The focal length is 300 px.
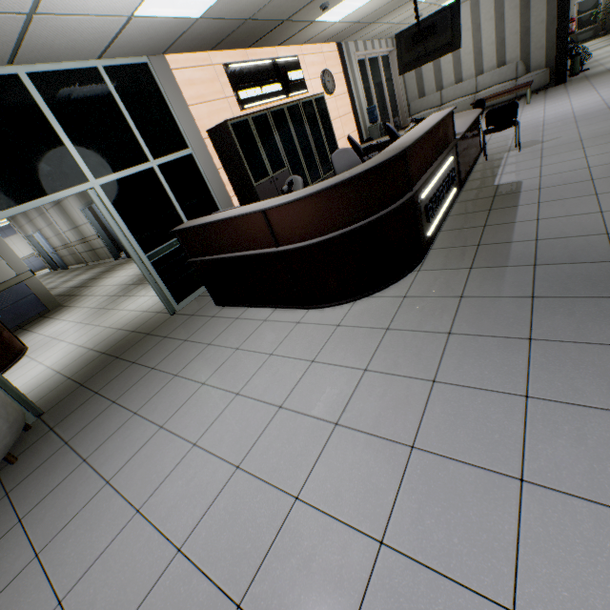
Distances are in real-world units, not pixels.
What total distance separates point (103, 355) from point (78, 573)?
3.20 metres

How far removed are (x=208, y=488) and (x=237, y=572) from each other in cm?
56

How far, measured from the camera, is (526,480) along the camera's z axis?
1398mm

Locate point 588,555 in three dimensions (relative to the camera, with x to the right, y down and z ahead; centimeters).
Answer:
(106, 94, 114)

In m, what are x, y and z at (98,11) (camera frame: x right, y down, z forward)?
(-2.02, -2.87, 2.98)

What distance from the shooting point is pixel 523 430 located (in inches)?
62.3

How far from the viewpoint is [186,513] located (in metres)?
1.86

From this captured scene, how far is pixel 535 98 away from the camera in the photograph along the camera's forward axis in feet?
31.3

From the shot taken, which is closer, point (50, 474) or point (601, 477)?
point (601, 477)

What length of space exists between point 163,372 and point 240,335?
94 cm

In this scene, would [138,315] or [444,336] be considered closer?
[444,336]

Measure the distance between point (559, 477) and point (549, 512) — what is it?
0.58ft

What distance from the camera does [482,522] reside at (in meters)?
1.33

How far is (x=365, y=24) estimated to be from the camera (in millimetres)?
7590

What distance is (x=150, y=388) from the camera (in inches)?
126

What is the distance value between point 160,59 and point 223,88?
1.17m

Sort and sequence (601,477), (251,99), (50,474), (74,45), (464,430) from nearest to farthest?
(601,477) < (464,430) < (50,474) < (74,45) < (251,99)

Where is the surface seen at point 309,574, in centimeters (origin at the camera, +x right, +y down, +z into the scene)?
(2, 123, 139)

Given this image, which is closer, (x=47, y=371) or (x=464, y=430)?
(x=464, y=430)

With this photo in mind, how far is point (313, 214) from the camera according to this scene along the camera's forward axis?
279 cm

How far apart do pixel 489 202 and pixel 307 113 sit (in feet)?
14.1

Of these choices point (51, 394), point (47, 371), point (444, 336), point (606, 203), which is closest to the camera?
point (444, 336)

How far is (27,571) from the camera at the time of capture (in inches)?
75.2
